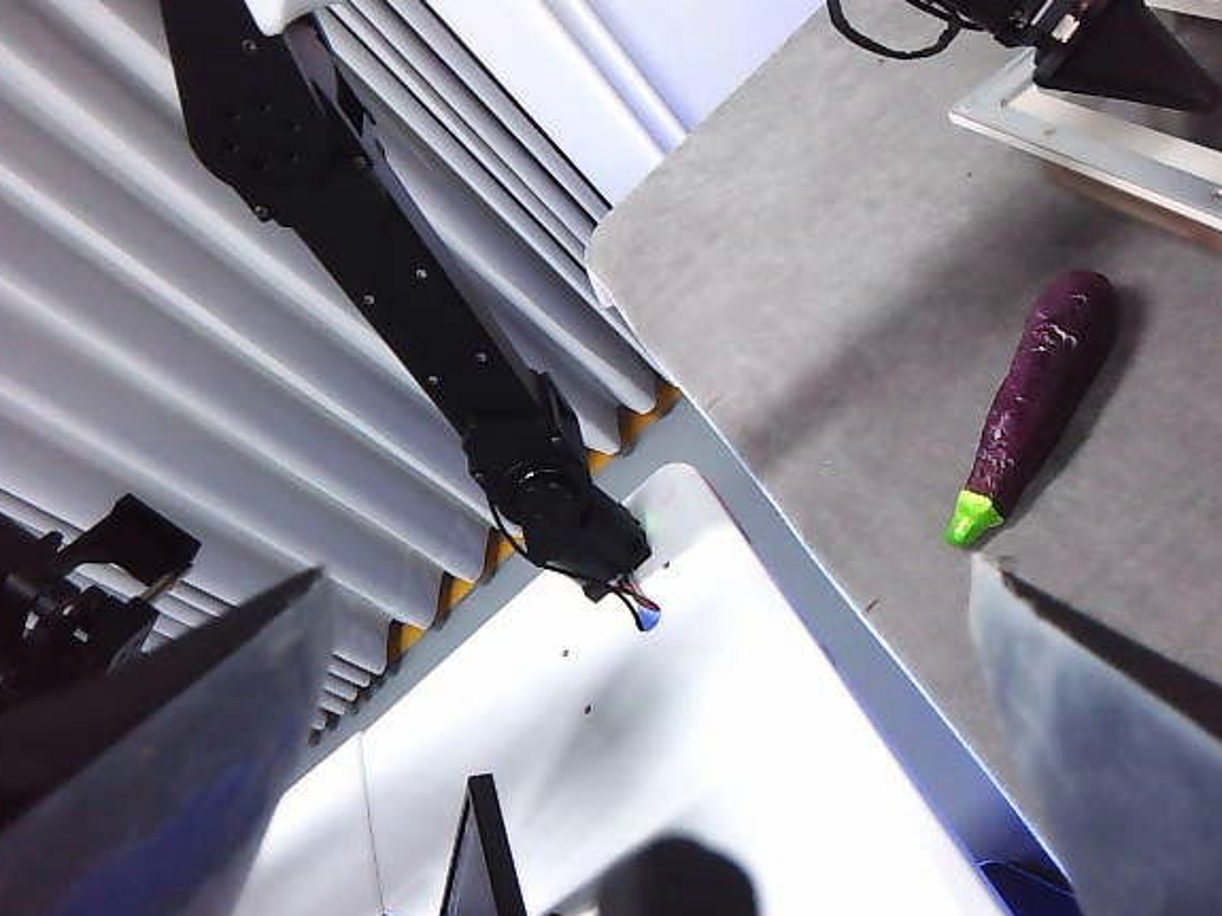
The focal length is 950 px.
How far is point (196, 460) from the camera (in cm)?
161.4
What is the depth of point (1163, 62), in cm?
44.5
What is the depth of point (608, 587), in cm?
63.4
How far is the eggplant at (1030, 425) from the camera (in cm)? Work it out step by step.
True size ≈ 15.3 cm
Edges: (989, 527), (1094, 272)
Apparent size = √((1094 - 989)² + (527 - 272)²) = 276 px
Depth = focal length · true size / apparent size = 950 · 15.3 / 276 = 52.7 cm
